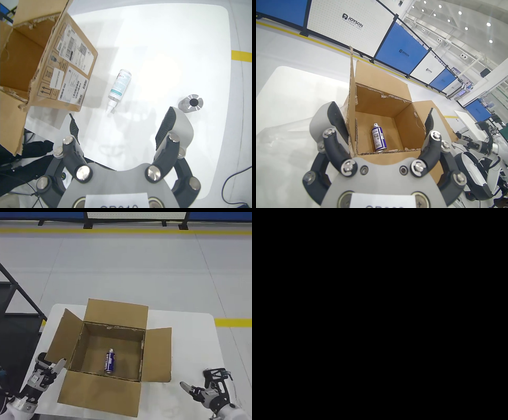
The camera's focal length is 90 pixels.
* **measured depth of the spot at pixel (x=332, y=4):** 1.48m
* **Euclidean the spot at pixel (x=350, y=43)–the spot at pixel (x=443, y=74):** 3.76m
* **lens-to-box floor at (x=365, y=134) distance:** 0.40m
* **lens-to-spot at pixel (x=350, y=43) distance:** 2.08m
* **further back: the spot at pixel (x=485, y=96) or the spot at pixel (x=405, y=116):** the spot at pixel (x=485, y=96)
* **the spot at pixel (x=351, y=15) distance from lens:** 1.70m
